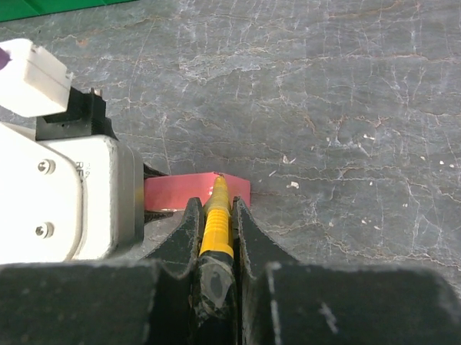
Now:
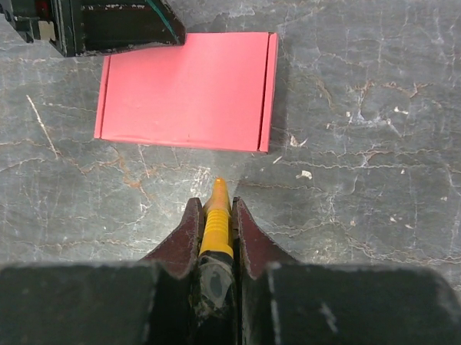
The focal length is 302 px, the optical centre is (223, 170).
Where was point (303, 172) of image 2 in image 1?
[292, 183]
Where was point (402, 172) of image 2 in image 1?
[371, 183]
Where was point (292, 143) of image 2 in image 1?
[284, 161]
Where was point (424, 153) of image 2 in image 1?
[388, 169]
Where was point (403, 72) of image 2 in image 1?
[370, 109]
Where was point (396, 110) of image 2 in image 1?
[365, 136]
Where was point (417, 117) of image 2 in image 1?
[381, 142]
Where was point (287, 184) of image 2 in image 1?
[279, 192]
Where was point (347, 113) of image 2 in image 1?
[327, 139]
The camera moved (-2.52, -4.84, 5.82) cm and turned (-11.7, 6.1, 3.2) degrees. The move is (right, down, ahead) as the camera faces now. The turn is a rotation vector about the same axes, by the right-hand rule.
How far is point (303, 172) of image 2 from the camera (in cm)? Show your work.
Same point in image 1: (292, 183)
Lens distortion: small
With the camera's turn undone = (292, 183) rotated by (11.7, -6.1, -3.2) degrees = (258, 118)
Parallax in y = 118 - 172 = -54 px
Pixels from centre = 118 - 170 = -52 px
Depth = (focal length * move down - pixels from centre * move ahead) / parallax = (302 * (-4.84) - (-52) * 5.82) / (-54) = (-1461.68 - (-302.64)) / (-54) = -1159.04 / (-54) = 21.5 cm
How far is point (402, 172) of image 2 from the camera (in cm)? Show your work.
Same point in image 1: (371, 183)
Lens distortion: small
With the camera's turn undone = (371, 183) rotated by (11.7, -6.1, -3.2) degrees = (333, 114)
Parallax in x = 333 - 402 = -69 px
Pixels from centre = 333 - 223 = 110 px
Depth = (focal length * move right - pixels from centre * move ahead) / parallax = (302 * (-2.52) - 110 * 5.82) / (-69) = (-761.04 - 640.2) / (-69) = -1401.24 / (-69) = 20.3 cm
